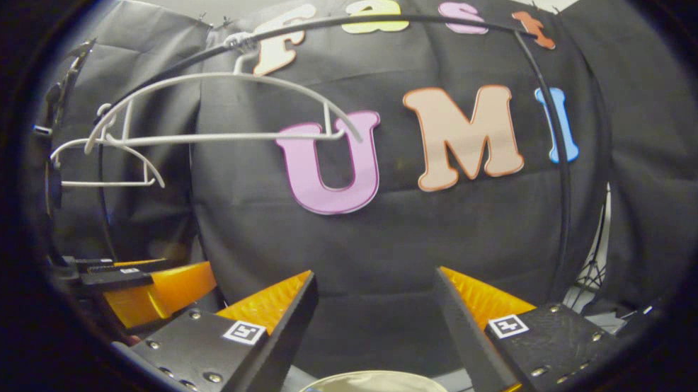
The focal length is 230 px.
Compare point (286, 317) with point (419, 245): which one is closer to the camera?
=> Point (286, 317) is closest.
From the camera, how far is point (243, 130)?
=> That's 58.9 centimeters.
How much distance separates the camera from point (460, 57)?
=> The camera is 57.0 centimeters from point (460, 57).
